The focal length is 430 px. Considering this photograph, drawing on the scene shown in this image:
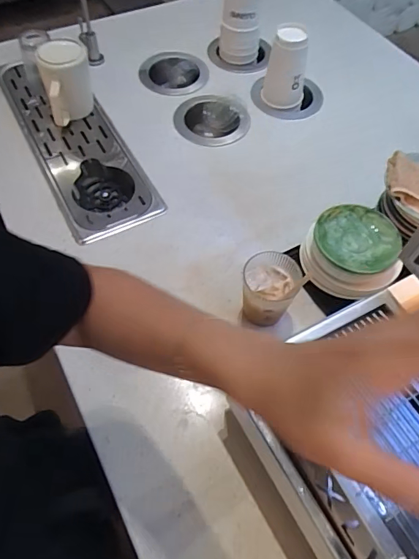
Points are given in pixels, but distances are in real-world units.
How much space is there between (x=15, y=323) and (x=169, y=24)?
1025mm

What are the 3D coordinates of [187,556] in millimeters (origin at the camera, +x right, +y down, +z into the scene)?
(-24, 306, 476)

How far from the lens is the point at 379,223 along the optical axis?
622 millimetres

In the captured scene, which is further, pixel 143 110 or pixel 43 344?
pixel 143 110

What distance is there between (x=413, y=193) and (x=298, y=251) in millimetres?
185

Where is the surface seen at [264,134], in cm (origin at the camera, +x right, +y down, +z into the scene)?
(11.1, -29.0, 86.4)

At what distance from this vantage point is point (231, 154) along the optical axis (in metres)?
0.827

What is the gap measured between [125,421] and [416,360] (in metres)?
0.455

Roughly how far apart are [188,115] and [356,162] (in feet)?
1.122

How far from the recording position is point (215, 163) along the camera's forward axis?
81.1 centimetres

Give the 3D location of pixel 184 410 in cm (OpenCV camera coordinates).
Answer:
(-3.3, 17.1, 56.1)

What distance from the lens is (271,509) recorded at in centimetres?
50.8

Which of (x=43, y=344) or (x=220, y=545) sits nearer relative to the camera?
(x=43, y=344)

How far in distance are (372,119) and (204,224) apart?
0.450 m

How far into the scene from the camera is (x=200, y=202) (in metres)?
0.745

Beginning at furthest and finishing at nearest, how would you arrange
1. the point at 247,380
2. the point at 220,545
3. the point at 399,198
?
1. the point at 399,198
2. the point at 220,545
3. the point at 247,380

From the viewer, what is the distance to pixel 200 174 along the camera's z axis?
0.791m

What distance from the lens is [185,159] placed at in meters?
0.823

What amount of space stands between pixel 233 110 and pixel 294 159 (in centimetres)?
16.0

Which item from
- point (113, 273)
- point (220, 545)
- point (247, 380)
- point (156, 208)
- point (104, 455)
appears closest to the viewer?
point (247, 380)

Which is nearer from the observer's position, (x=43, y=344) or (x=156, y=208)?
(x=43, y=344)

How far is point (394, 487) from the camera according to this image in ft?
0.567

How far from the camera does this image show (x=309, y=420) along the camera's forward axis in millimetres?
193
